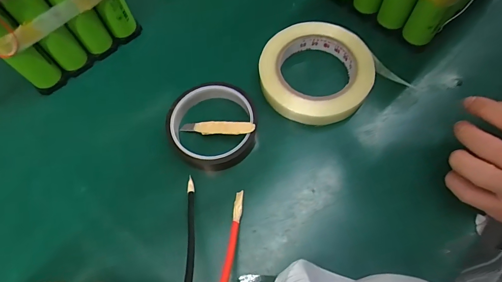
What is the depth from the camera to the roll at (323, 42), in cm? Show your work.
Opposite edges: (259, 73), (375, 73)
Actual size across the view ≈ 12.4 cm
Size in the image = 375 - 259 = 116 px
Focal length ≈ 320 px
Depth = focal length * actual size / size in the image = 320 * 12.4 / 116 = 34.2 cm
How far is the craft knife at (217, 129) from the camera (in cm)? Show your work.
Opposite edges: (180, 128), (255, 127)
Actual size across the view ≈ 7.6 cm
Size in the image = sqrt((255 - 180)^2 + (128 - 127)^2) = 75 px
Depth = focal length * actual size / size in the image = 320 * 7.6 / 75 = 32.4 cm
